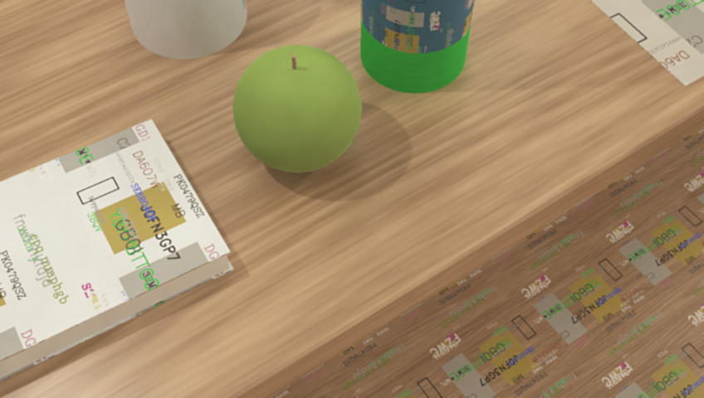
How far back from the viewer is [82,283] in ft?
1.724

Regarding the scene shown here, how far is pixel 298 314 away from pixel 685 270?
89.3 centimetres

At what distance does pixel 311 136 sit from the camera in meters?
0.546

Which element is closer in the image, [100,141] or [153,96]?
[100,141]

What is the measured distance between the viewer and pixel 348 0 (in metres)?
0.690

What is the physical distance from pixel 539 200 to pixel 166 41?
0.918 feet

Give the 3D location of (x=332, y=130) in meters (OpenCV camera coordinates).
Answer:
(-0.012, -0.041, 0.550)

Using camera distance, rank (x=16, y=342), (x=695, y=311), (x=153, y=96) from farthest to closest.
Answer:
(x=695, y=311) > (x=153, y=96) > (x=16, y=342)

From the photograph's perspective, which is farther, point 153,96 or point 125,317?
point 153,96

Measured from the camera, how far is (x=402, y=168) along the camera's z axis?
60.0 cm

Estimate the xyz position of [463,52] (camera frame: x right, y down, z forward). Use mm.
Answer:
(77, -101, 632)

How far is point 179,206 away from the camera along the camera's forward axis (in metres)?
0.556

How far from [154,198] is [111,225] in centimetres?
3.0

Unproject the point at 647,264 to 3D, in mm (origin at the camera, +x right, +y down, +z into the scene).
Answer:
(416, 93, 1284)

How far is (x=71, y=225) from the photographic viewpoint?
21.60 inches

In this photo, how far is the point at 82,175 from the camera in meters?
0.570

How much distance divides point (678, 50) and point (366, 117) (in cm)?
23.5

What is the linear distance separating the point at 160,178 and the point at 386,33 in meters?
0.174

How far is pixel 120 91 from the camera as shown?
2.091ft

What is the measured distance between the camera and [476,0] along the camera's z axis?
0.691 metres

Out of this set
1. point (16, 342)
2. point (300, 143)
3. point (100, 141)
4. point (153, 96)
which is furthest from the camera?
point (153, 96)

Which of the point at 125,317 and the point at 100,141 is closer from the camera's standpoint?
the point at 125,317

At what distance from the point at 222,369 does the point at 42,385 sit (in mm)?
100
